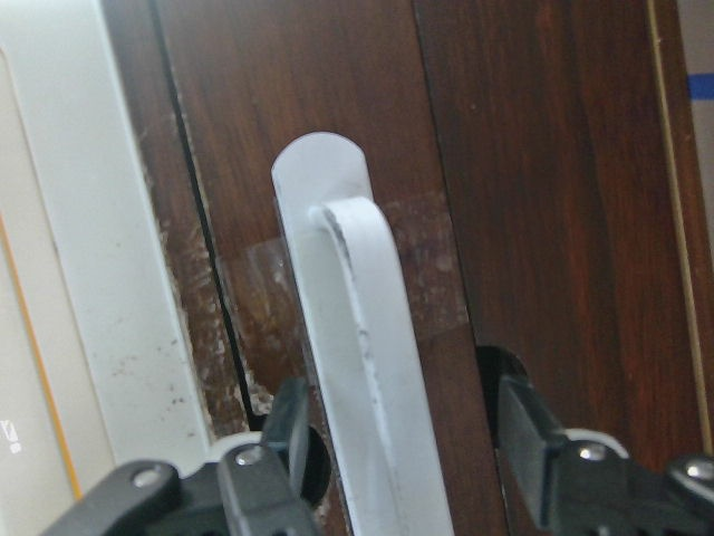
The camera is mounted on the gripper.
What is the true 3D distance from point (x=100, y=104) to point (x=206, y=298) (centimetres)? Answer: About 6.3 cm
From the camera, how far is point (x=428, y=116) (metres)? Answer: About 0.176 m
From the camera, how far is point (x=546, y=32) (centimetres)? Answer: About 18.9 cm
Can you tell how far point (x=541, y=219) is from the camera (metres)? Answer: About 0.193 m
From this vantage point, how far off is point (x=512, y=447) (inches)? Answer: About 5.4 in
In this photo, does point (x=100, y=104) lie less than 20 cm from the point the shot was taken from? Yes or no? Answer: Yes
